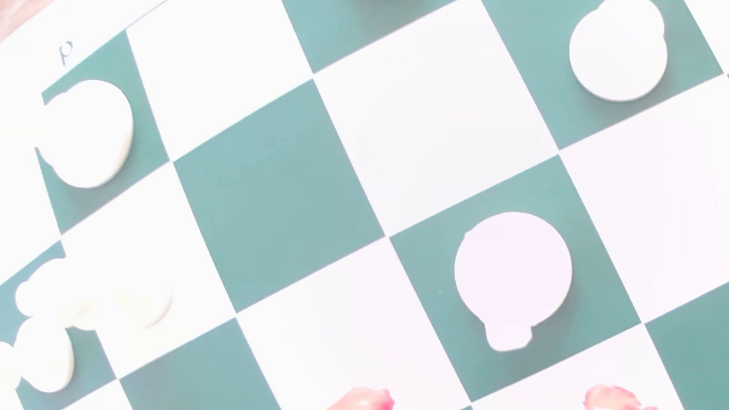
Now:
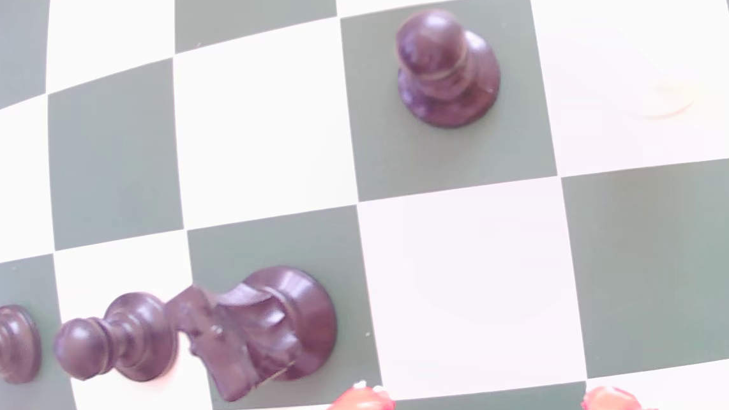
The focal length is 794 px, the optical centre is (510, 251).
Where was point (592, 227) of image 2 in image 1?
out of view
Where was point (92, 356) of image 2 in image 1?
out of view
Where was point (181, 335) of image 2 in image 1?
out of view
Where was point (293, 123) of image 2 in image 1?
out of view
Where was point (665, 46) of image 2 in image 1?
out of view
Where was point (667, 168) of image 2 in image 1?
out of view
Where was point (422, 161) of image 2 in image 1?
out of view
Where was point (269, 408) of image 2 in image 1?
out of view
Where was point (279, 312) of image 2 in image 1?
out of view
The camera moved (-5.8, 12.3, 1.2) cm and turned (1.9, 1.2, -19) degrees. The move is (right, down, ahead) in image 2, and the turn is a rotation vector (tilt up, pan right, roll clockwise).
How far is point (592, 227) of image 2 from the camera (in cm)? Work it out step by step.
Match in image 1: out of view, so can't triangulate
Depth by eye ≈ 14.2 cm
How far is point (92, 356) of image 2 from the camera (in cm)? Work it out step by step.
Match in image 1: out of view, so can't triangulate
Depth by eye ≈ 12.1 cm
